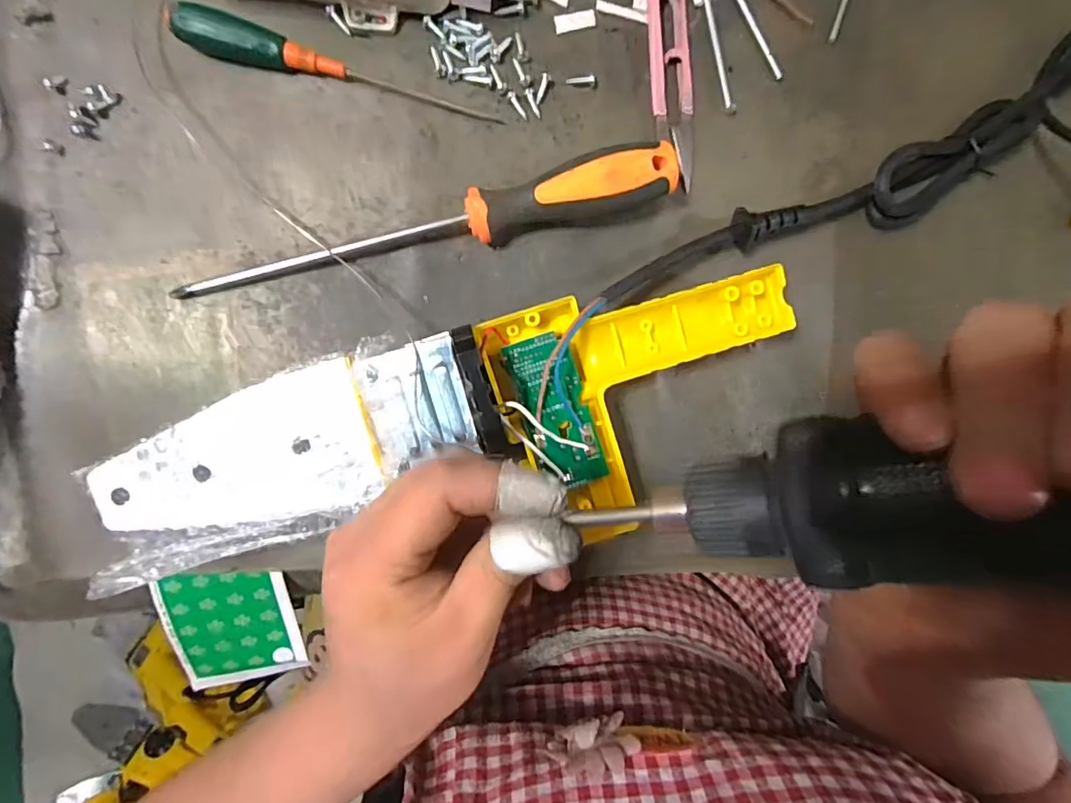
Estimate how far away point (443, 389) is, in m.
0.226
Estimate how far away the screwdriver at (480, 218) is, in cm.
25.0
